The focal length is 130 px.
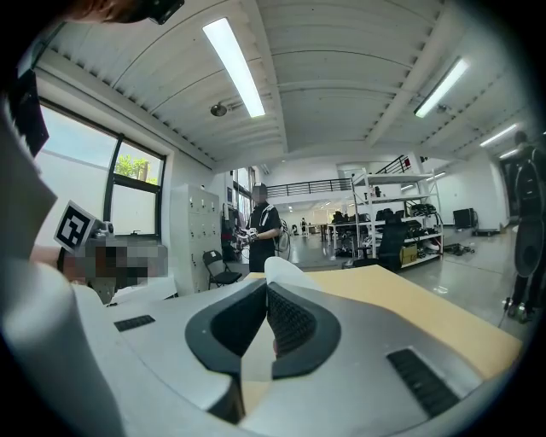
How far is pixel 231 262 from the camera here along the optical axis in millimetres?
2877

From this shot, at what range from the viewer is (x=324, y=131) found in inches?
83.19

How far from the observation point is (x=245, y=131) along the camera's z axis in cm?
201.8

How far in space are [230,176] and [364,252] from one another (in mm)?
3908

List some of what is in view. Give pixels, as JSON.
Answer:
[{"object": "tissue", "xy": [288, 275]}]

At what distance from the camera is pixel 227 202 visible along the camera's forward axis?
3.534 meters

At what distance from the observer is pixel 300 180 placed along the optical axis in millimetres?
5231

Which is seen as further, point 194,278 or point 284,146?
point 284,146

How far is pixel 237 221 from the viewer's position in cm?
337.5

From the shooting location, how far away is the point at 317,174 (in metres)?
5.120

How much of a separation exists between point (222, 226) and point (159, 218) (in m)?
1.463

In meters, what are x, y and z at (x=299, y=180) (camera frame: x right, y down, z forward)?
(1.129, -1.575, 5.240)

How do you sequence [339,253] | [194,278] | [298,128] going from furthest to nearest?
[339,253] → [298,128] → [194,278]

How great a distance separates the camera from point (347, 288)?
0.591 m

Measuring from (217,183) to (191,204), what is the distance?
5.316ft

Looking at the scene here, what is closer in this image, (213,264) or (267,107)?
(267,107)

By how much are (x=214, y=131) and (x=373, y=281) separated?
109.93 inches

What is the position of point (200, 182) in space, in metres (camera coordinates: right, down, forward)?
(-1.555, -0.774, 2.529)
